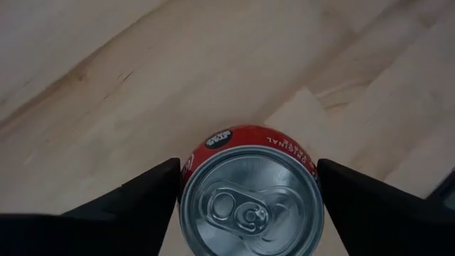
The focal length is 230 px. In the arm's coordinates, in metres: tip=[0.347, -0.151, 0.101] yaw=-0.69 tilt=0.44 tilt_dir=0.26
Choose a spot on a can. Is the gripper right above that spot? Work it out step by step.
Can: at (250, 195)
Where the gripper would land: (250, 170)
Error right in the picture ≈ -0.007 m
Error up in the picture ≈ -0.007 m
Picture right, in the arm's axes = (cos(yaw), sin(yaw)) = (cos(-0.69), sin(-0.69)) = (0.771, -0.637)
Picture up, in the arm's axes = (-sin(yaw), cos(yaw)) = (0.637, 0.771)
Move = error right · picture right + error up · picture up = -0.007 · (0.771, -0.637) + (-0.007) · (0.637, 0.771) = (-0.010, -0.001) m
Goal = tip + move = (0.347, -0.151) + (-0.010, -0.001) = (0.337, -0.152) m
Distance to move = √((-0.010)² + (-0.001)²) = 0.010 m
Lined up (within 0.02 m)? 0.010 < 0.02, so yes
